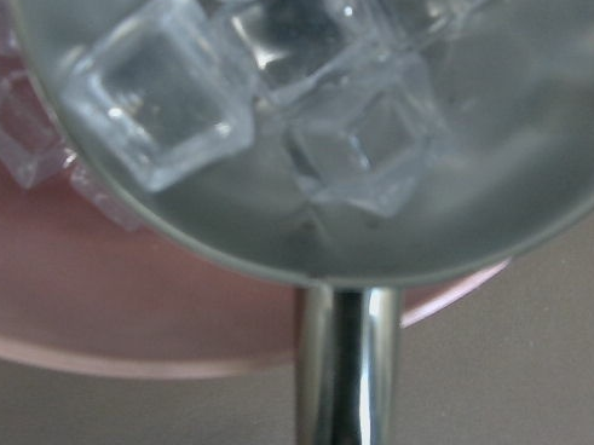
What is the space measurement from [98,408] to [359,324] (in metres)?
0.103

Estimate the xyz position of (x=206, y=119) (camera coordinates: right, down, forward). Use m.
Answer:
(-0.018, -0.021, 0.112)

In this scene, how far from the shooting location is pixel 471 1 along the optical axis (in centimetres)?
12.5

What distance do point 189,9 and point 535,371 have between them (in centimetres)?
17.6

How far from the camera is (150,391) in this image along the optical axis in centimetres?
17.1

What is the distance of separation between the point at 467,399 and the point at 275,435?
0.232 feet

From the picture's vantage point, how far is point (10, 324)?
0.377 ft

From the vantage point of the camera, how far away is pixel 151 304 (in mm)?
138

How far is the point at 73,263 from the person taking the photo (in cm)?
14.3

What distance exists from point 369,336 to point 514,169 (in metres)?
0.049

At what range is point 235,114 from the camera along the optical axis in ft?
0.372

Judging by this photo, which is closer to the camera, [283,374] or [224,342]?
[224,342]

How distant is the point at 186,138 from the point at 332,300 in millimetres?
43

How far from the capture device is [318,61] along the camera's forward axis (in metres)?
0.118

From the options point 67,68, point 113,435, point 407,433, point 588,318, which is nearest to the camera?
point 67,68

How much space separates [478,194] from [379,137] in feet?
0.079

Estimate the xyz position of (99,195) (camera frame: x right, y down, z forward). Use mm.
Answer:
(-57, -8, 161)

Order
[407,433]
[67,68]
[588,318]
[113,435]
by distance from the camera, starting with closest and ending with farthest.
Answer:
[67,68], [113,435], [407,433], [588,318]

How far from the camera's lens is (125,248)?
0.505 ft

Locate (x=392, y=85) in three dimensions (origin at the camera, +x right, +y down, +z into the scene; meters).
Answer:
(0.020, -0.029, 0.119)

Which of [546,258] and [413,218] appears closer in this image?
[413,218]

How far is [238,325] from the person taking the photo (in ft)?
0.434

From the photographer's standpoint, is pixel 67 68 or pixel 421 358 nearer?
pixel 67 68
